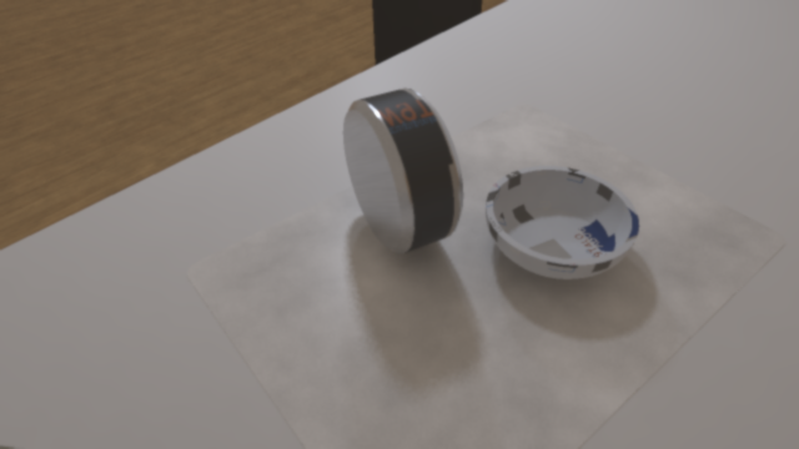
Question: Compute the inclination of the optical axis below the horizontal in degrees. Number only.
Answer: 43

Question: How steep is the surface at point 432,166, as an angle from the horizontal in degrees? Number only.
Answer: 53

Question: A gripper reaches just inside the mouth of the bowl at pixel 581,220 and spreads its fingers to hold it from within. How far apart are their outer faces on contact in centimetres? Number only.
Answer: 7.4

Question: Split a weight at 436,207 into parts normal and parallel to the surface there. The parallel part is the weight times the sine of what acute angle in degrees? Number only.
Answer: 81

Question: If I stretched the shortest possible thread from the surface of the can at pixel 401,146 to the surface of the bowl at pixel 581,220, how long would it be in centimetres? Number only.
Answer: 1.7

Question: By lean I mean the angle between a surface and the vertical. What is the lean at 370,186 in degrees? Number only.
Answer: 0

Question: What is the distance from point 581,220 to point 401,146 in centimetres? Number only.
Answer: 13.1

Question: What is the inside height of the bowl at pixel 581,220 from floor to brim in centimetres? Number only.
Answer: 2.1

